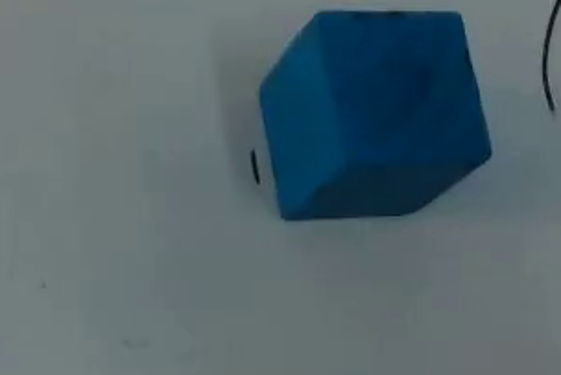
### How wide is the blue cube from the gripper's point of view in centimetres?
6.7

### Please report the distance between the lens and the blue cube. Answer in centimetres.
33.0

